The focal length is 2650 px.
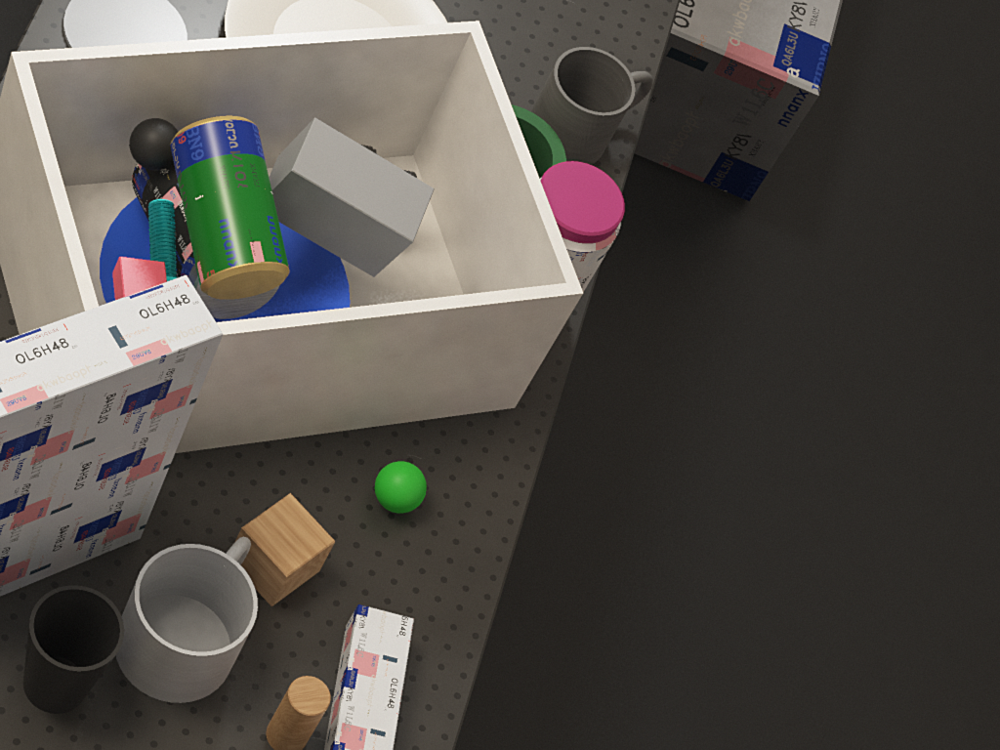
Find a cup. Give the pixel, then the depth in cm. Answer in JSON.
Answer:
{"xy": [70, 641], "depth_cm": 187.5}

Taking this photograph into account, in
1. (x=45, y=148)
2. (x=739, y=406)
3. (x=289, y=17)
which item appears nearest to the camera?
(x=45, y=148)

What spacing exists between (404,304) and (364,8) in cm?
45.3

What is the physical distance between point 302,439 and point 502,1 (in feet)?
1.690

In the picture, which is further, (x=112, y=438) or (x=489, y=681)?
(x=489, y=681)

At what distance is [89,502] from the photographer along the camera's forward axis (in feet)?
6.074

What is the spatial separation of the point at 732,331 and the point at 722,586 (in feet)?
1.114

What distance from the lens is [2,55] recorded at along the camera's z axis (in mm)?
2948

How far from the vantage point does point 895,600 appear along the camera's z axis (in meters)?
2.927

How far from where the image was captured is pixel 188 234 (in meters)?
1.993

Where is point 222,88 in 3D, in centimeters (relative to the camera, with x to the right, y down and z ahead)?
(-21.6, -22.3, 205.9)

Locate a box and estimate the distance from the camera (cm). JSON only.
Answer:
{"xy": [347, 197], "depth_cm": 198.5}

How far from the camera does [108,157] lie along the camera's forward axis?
2.093m

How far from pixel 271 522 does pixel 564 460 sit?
3.188ft

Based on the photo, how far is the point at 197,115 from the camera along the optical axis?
208.2 centimetres

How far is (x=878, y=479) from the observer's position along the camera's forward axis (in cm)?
300.8

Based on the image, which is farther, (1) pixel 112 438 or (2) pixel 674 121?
(2) pixel 674 121

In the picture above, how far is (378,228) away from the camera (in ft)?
6.556

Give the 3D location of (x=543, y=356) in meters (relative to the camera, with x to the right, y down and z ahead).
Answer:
(0.034, -0.014, 2.069)
